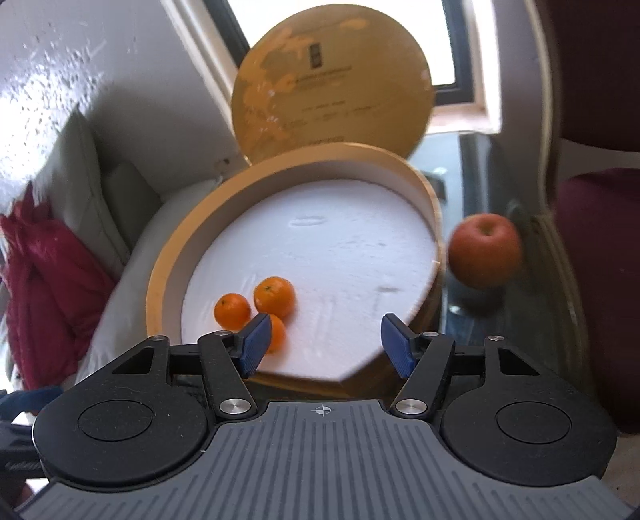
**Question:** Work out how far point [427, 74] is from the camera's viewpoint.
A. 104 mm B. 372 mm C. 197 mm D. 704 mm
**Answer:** B.

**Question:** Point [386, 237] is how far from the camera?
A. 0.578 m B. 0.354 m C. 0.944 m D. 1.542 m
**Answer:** B.

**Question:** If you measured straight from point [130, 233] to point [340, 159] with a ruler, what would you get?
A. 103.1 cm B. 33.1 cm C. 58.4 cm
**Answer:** C.

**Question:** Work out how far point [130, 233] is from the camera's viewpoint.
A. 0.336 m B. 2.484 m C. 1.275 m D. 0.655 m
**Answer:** D.

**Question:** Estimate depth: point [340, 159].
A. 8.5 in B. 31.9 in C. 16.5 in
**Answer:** C.

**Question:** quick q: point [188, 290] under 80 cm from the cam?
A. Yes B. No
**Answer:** A.

